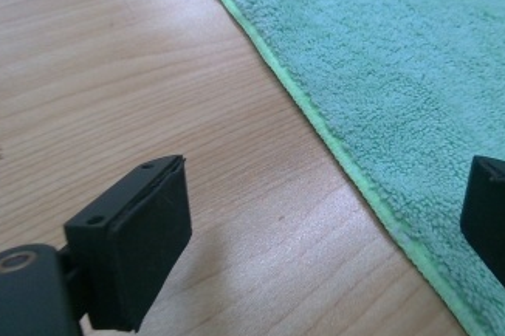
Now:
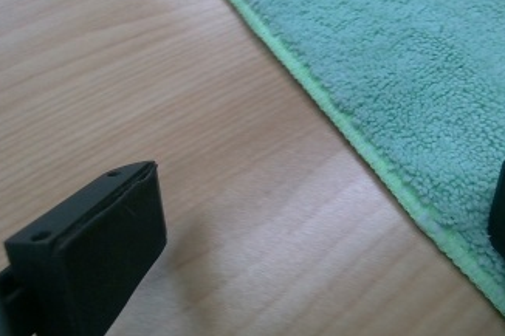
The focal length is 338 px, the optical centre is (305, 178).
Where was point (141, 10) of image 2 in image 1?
[167, 43]
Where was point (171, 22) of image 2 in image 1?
[194, 57]
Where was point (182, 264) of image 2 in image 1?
[202, 278]
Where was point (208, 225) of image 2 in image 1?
[227, 244]
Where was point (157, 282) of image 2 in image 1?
[179, 294]
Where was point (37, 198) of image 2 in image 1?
[65, 212]
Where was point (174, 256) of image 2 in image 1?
[195, 271]
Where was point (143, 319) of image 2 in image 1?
[165, 328]
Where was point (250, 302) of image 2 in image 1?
[265, 315]
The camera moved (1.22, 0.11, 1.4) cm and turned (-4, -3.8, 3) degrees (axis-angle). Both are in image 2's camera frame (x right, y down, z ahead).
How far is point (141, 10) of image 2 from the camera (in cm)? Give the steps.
In image 1: (167, 43)
Lens distortion: small
Without the rotation = (167, 43) rotated by (4, 3.8, -3) degrees = (181, 26)
Shift in x = 181 - 141 = 40 px
Pixels from centre = 181 - 305 = -124 px
Depth = (focal length * move right - pixels from centre * move ahead) / shift = (338 * 1.22 - (-124) * 1.4) / 40 = (412.36 - (-173.6)) / 40 = 585.96 / 40 = 14.6 cm
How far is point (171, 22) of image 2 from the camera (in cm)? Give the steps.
In image 1: (194, 57)
Lens distortion: small
Without the rotation = (194, 57) rotated by (4, 3.8, -3) degrees = (209, 38)
Shift in x = 209 - 171 = 38 px
Pixels from centre = 209 - 305 = -96 px
Depth = (focal length * move right - pixels from centre * move ahead) / shift = (338 * 1.22 - (-96) * 1.4) / 38 = (412.36 - (-134.4)) / 38 = 546.76 / 38 = 14.4 cm
